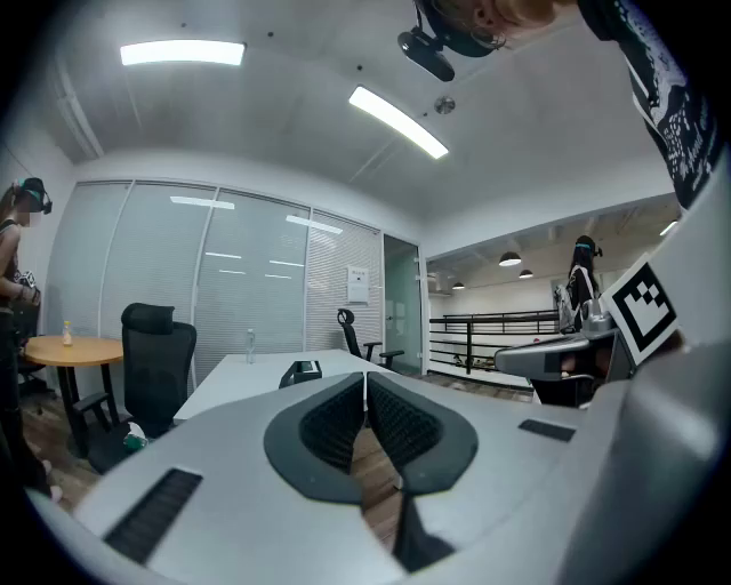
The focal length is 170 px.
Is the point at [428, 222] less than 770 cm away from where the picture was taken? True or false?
true
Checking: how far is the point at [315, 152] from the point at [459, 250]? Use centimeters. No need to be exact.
273 cm
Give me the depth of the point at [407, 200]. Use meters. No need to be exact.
3.03 m
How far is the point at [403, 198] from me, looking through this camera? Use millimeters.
2985 mm
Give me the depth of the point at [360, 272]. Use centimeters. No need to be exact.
225 cm
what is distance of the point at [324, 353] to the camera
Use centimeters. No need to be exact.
144 cm
